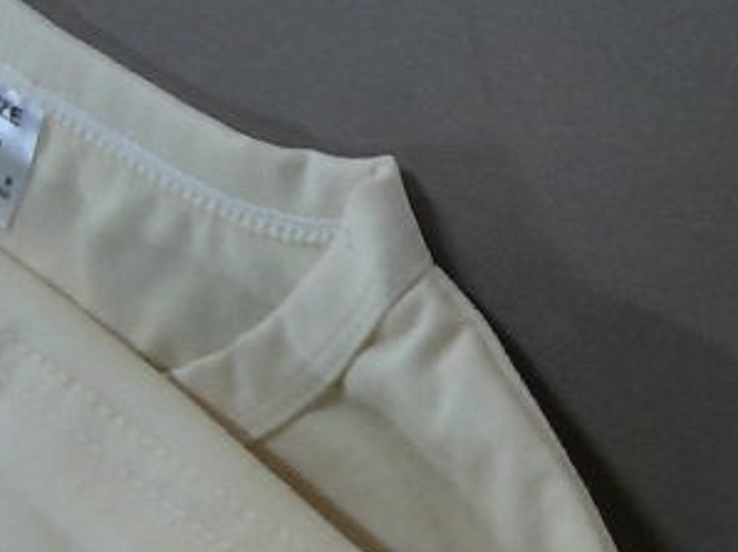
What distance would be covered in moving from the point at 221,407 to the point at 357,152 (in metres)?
0.057

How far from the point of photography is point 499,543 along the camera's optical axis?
19.5cm

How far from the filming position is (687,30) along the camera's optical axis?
18.9 cm

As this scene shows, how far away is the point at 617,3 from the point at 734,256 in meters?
0.048

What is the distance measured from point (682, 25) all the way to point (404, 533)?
103mm

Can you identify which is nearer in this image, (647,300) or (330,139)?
(647,300)

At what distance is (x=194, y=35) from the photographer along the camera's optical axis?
0.234 m

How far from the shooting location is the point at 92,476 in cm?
22.7

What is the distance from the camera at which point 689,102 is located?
0.622ft

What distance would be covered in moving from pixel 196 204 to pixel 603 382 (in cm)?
8.9

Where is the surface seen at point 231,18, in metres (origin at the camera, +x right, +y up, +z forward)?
(-0.026, 0.050, 0.229)

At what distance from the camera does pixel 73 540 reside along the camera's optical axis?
9.07 inches

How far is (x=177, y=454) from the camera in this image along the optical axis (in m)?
0.220

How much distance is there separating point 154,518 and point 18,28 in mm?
109

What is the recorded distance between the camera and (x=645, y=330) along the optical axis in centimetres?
19.5

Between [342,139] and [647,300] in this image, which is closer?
[647,300]

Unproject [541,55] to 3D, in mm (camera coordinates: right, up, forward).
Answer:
(30, 39, 201)

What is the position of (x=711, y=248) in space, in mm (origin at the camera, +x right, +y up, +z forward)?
(58, 5, 189)

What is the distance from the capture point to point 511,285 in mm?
205

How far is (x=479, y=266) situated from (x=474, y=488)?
40 mm

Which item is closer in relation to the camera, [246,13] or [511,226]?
[511,226]
